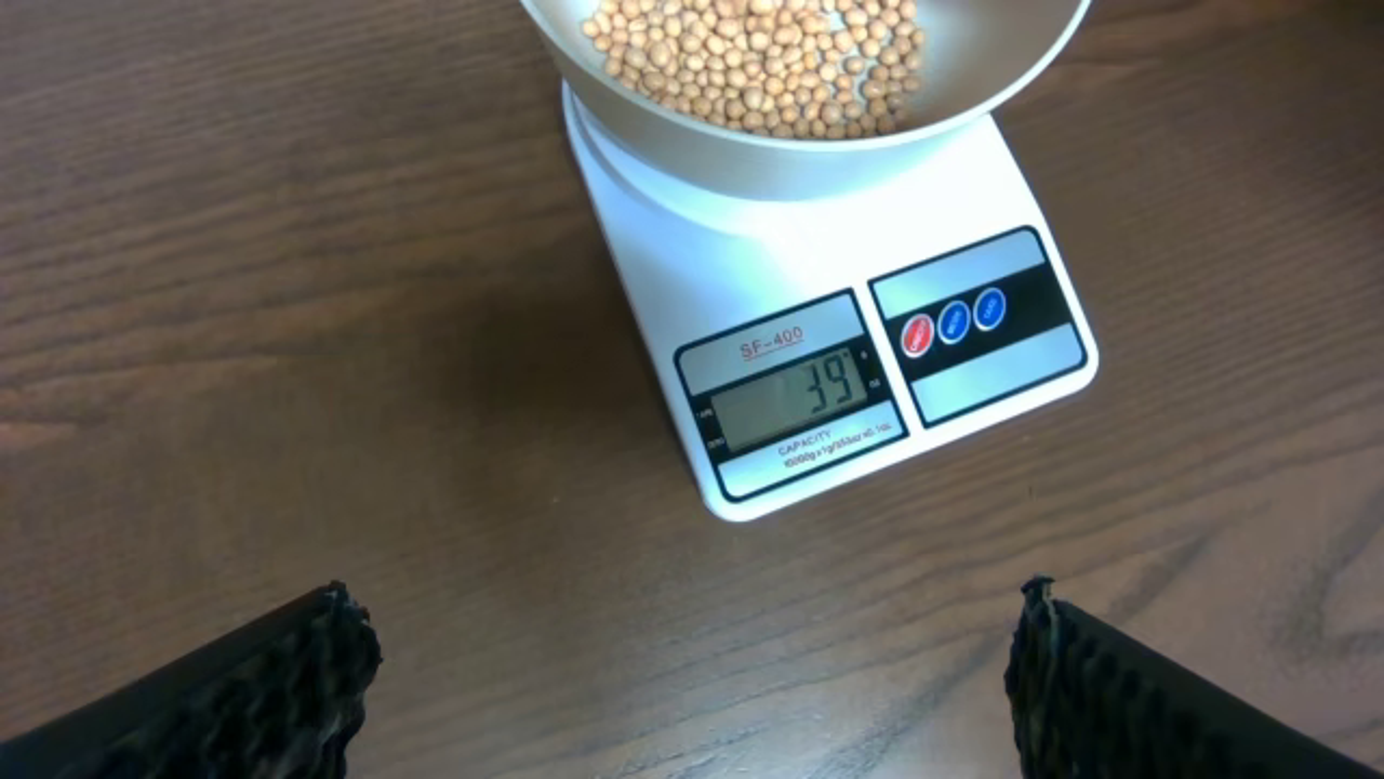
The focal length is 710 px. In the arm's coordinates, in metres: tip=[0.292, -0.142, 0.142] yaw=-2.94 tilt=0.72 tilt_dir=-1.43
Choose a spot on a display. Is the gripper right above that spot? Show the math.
Display: pixel (809, 390)
Spot straight below the gripper: (670, 603)
Offset right in the picture ≈ 0.045 m
Offset up in the picture ≈ 0.071 m
Picture right, in the arm's axes = (cos(yaw), sin(yaw)) = (cos(-2.94), sin(-2.94)) = (-0.980, -0.200)
Picture up, in the arm's axes = (-sin(yaw), cos(yaw)) = (0.200, -0.980)
Move = offset right · picture right + offset up · picture up = 0.045 · (-0.980, -0.200) + 0.071 · (0.200, -0.980) = (-0.030, -0.079) m
Target = tip + move = (0.292, -0.142) + (-0.030, -0.079) = (0.262, -0.221) m
Length of the move = √((-0.030)² + (-0.079)²) = 0.085 m
Lined up (within 0.02 m)? 0.085 ≥ 0.02, so no
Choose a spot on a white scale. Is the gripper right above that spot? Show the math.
White scale: pixel (861, 321)
Spot straight below the gripper: (670, 603)
Offset right in the picture ≈ 0.064 m
Offset up in the picture ≈ 0.096 m
Picture right, in the arm's axes = (cos(yaw), sin(yaw)) = (cos(-2.94), sin(-2.94)) = (-0.980, -0.200)
Picture up, in the arm's axes = (-sin(yaw), cos(yaw)) = (0.200, -0.980)
Move = offset right · picture right + offset up · picture up = 0.064 · (-0.980, -0.200) + 0.096 · (0.200, -0.980) = (-0.044, -0.107) m
Target = tip + move = (0.292, -0.142) + (-0.044, -0.107) = (0.248, -0.249) m
Length of the move = √((-0.044)² + (-0.107)²) = 0.116 m
Lined up (within 0.02 m)? 0.116 ≥ 0.02, so no
